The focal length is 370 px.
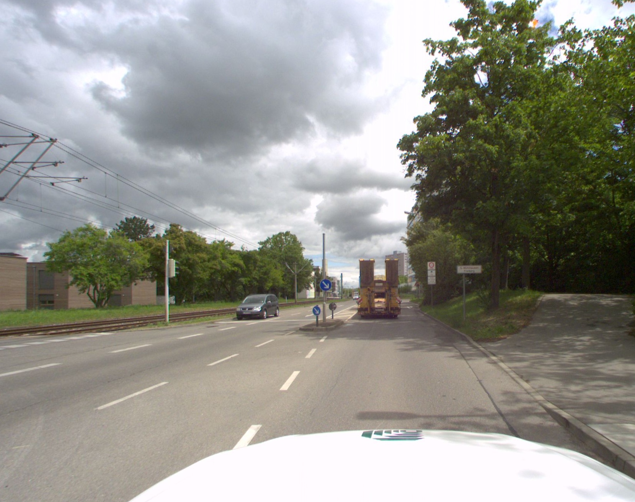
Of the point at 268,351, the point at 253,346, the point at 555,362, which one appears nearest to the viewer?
the point at 555,362

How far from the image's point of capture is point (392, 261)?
2090 cm

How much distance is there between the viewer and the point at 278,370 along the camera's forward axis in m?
7.41

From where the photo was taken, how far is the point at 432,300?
103 feet

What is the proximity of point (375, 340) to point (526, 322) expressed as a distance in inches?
215

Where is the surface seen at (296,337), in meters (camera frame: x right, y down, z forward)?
(-0.64, 2.97, 13.07)

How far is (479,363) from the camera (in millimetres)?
7135

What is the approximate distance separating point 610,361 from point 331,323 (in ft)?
39.2

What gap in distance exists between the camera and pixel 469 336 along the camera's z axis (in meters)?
11.0

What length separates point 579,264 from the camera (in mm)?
23674

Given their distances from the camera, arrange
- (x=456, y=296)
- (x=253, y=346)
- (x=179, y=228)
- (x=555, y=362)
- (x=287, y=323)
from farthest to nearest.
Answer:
(x=179, y=228) > (x=456, y=296) > (x=287, y=323) > (x=253, y=346) > (x=555, y=362)

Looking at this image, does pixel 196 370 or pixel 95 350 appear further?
pixel 95 350

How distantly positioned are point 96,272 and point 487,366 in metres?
32.6

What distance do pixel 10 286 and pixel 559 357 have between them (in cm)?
5085

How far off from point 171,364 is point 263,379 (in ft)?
9.96

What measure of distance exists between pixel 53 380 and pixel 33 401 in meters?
1.69

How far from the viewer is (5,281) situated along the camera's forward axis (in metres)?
43.3

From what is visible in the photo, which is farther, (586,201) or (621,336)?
(586,201)

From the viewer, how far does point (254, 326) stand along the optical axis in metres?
18.7

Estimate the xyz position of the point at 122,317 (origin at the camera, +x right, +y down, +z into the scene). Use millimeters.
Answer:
(-13041, 4691, 28265)

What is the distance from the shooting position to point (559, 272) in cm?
3118

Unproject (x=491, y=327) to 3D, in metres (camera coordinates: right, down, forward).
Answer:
(6.02, 2.56, 11.76)
